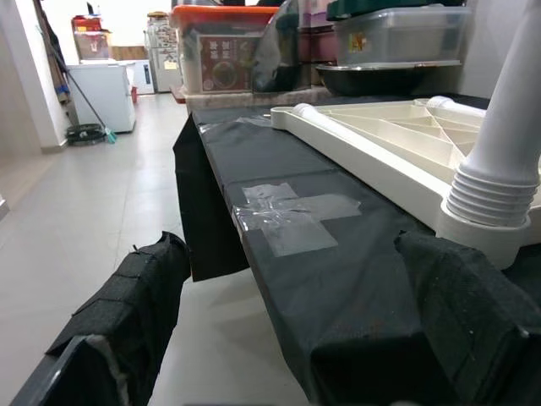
depth order the point at column 156, row 273 vs the point at column 293, row 192 - farther: the point at column 293, row 192
the point at column 525, row 161 / the point at column 156, row 273 distance: 21.5 centimetres
the point at column 428, row 222 to the point at column 293, row 192 dist: 13.5 centimetres
the point at column 352, row 57 z distance from camera: 99.4 centimetres
more distant of the point at column 428, row 222 / the point at column 525, row 161: the point at column 428, row 222
foreground pick, the point at column 476, row 330 vs the point at column 191, row 50: the point at column 476, row 330
dist the point at column 352, row 57 to the point at column 191, row 50: 50.9 centimetres
